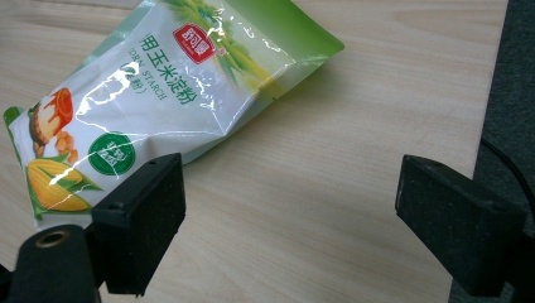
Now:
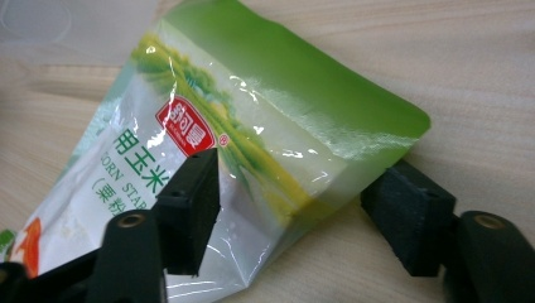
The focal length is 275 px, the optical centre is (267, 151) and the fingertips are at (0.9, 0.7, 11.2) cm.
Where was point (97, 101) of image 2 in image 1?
[98, 33]
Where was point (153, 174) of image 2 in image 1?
[166, 69]
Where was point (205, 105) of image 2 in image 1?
[211, 28]
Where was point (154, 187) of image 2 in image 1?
[166, 77]
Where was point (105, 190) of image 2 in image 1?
[129, 71]
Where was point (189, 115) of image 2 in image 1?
[199, 35]
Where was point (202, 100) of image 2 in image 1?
[210, 25]
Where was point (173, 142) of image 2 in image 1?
[183, 52]
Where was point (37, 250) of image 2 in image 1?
[69, 103]
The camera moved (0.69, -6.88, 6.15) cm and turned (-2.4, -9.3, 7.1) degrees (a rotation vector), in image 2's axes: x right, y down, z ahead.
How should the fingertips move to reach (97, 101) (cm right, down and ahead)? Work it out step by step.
In image 1: (98, 33)
Lens distortion: small
Without the rotation = (98, 33) rotated by (2.4, 9.3, -7.1) degrees = (140, 48)
Shift in y = 48 - 101 = -53 px
Pixels from centre = 48 - 151 = -103 px
Depth = (focal length * move down - pixels from centre * move ahead) / shift = (275 * (-6.88) - (-103) * 6.15) / (-53) = (-1892 - (-633.45)) / (-53) = -1258.55 / (-53) = 23.7 cm
Right of the camera = (x - centre x) * depth / focal length = (97 - 267) * 23.7 / 275 = -14.7 cm
Down from the camera = (y - centre y) * depth / focal length = (101 - 151) * 23.7 / 275 = -4.3 cm
From the fingertips = (right, down, depth) - fingertips = (-14.7, -4.3, 23.7) - (0.9, 0.7, 11.2) = (-15.6, -5.0, 12.5) cm
Would closing now pinch that exact spot? no
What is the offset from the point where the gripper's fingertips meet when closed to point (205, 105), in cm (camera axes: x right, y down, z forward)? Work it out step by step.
In image 1: (211, 28)
Lens distortion: small
Without the rotation = (211, 28) rotated by (2.4, 9.3, -7.1) degrees = (240, 22)
Shift in y = 22 - 105 = -83 px
Pixels from centre = 22 - 151 = -129 px
Depth = (focal length * move down - pixels from centre * move ahead) / shift = (275 * (-6.88) - (-129) * 6.15) / (-83) = (-1892 - (-793.35)) / (-83) = -1098.65 / (-83) = 13.2 cm
Right of the camera = (x - centre x) * depth / focal length = (205 - 267) * 13.2 / 275 = -3.0 cm
Down from the camera = (y - centre y) * depth / focal length = (105 - 151) * 13.2 / 275 = -2.2 cm
From the fingertips = (right, down, depth) - fingertips = (-3.0, -2.2, 13.2) - (0.9, 0.7, 11.2) = (-3.9, -2.9, 2.0) cm
Would closing now pinch that exact spot? no
